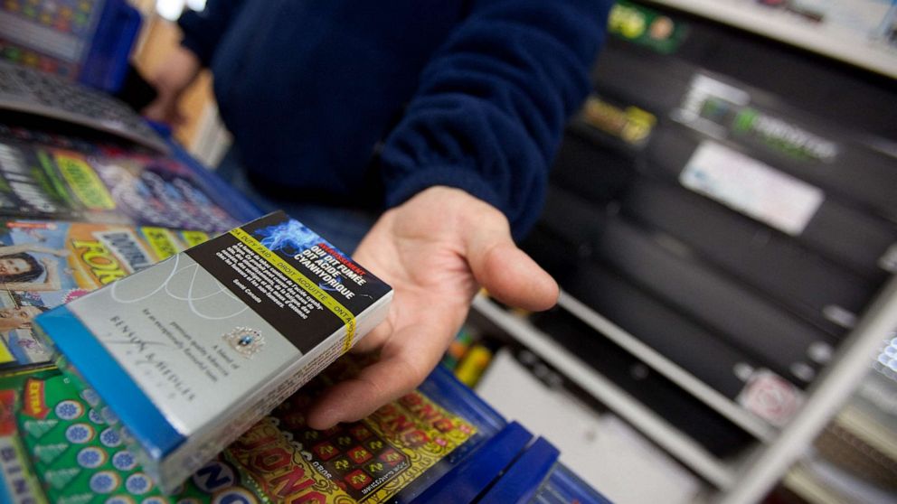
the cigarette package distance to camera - 13.7 cm.
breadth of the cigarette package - 4.7 cm.
